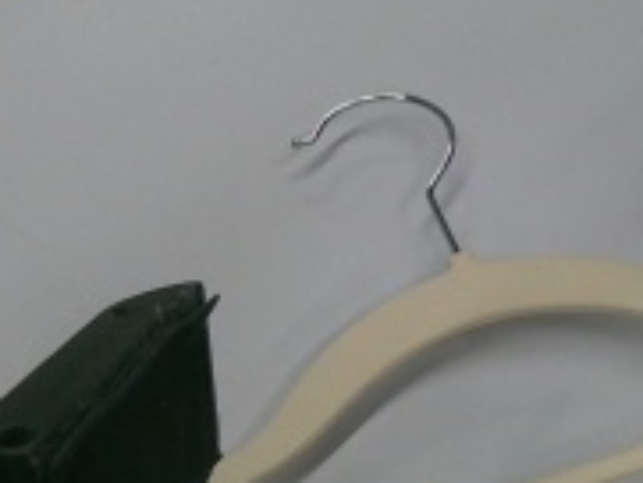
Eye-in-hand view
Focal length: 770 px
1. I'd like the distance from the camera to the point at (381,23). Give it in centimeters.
It's roughly 31.3 centimeters from the lens.
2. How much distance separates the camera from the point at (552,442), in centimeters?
That's 19.5 centimeters.
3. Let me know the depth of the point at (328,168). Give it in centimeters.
I'd estimate 26.5 centimeters.
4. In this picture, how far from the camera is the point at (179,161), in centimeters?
That's 27.3 centimeters.
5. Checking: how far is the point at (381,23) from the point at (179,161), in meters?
Best guess: 0.102 meters.
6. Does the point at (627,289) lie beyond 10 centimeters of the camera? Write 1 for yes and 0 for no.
1
